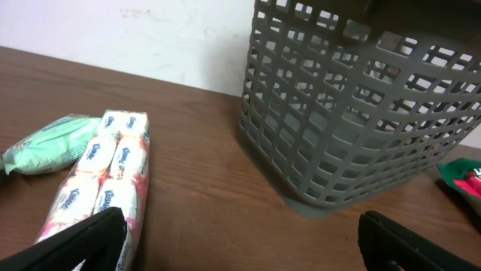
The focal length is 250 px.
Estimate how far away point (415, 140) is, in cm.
28.4
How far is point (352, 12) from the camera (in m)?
0.196
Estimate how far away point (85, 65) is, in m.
0.561
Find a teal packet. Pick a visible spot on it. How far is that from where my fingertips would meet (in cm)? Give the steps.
Where the fingertips would meet: pixel (239, 222), depth: about 9.5 cm
Teal packet: pixel (50, 149), depth: about 27.0 cm
Ahead = object depth - fingertip depth = 27.0 - 9.5 = 17.5 cm
Right of the fingertips: about -21.3 cm
Down from the fingertips: about -1.8 cm
Total distance = sqrt(ahead^2 + right^2 + down^2) = sqrt(17.5^2 + (-21.3)^2 + (-1.8)^2) = 27.6 cm
